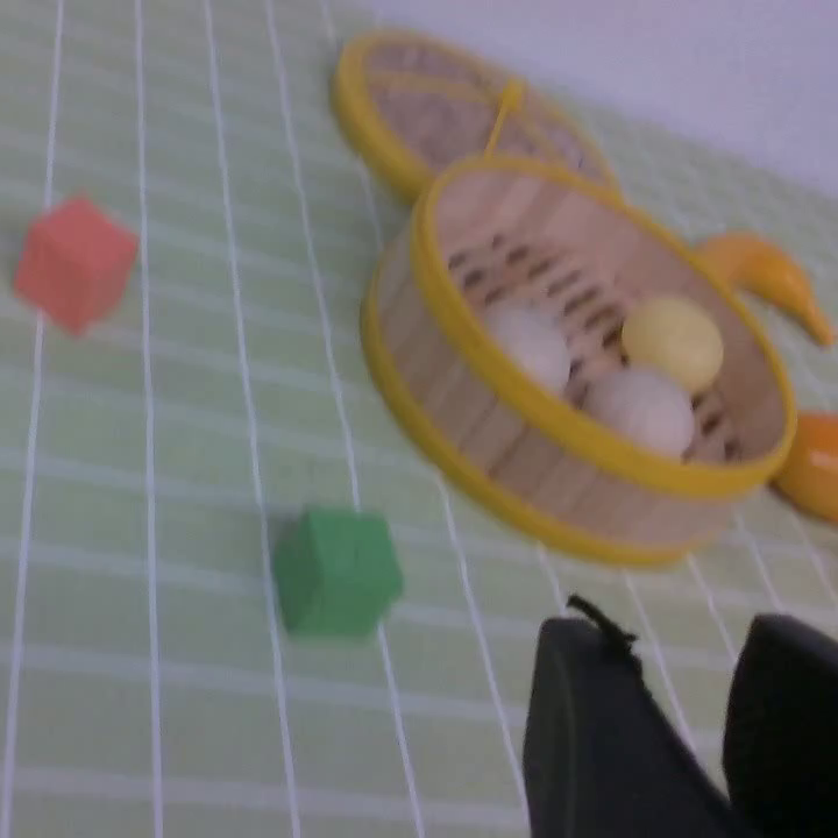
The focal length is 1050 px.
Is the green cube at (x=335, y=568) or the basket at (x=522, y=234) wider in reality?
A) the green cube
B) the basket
B)
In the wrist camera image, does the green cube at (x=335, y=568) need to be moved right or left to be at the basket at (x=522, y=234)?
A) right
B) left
A)
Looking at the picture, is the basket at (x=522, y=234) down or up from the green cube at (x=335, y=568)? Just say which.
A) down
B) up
B)
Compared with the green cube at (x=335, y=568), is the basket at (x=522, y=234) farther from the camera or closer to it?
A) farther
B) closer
A)
